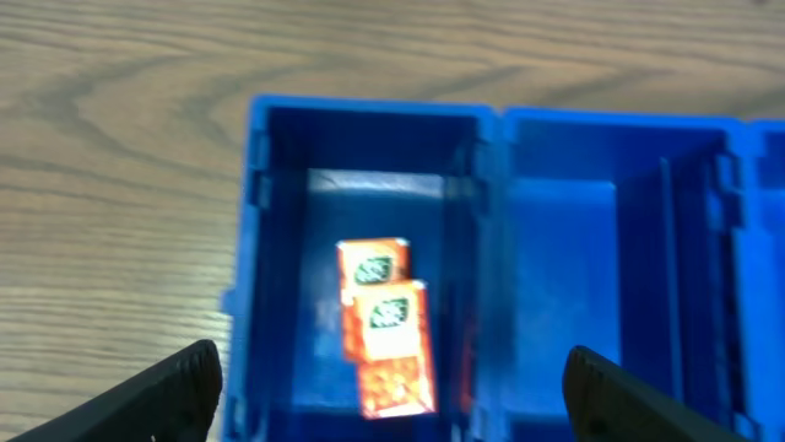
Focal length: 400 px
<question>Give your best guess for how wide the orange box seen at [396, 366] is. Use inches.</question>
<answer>1.3in</answer>
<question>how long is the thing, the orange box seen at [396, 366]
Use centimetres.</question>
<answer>5.6cm</answer>
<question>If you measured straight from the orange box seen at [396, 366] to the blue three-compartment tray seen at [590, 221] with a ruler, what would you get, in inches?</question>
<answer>5.6in</answer>
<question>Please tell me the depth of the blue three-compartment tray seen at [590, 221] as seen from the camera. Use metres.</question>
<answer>0.231m</answer>
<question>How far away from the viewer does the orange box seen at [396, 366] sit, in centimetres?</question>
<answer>17.2cm</answer>
